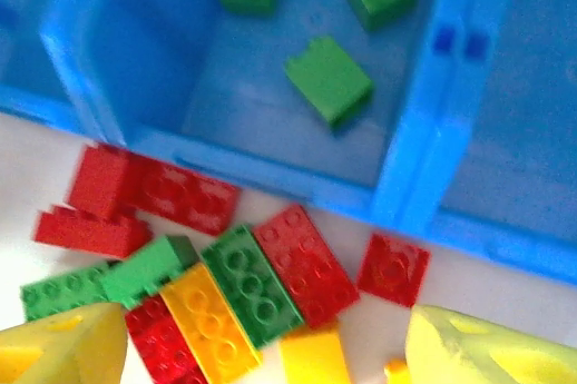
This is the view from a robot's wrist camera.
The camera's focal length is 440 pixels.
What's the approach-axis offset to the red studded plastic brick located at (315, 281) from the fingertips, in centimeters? Approx. 11.5 centimeters
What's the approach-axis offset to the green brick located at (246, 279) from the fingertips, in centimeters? Approx. 12.2 centimeters
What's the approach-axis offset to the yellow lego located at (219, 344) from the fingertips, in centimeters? Approx. 10.3 centimeters
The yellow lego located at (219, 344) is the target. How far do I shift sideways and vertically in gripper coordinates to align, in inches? Left 1.0 inches, then down 4.9 inches
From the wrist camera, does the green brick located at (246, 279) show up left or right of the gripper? Left
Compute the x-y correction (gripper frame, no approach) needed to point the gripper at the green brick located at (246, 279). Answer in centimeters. Left 1.0 centimeters, then down 9.3 centimeters
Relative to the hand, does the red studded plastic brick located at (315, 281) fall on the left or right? Right
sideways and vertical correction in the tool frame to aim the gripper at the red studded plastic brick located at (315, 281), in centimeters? Right 2.7 centimeters, then down 8.8 centimeters
